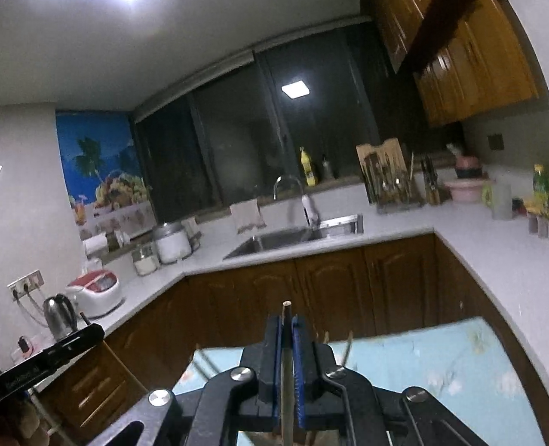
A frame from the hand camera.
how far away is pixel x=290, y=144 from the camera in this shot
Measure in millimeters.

1904 millimeters.

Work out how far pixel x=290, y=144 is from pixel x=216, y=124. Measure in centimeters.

67.1 centimeters.

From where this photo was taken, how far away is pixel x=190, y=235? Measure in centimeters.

207.2 centimeters.

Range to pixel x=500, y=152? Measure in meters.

1.019 meters.

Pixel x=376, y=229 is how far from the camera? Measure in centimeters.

126.4 centimeters.

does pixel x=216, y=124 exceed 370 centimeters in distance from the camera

Nope.

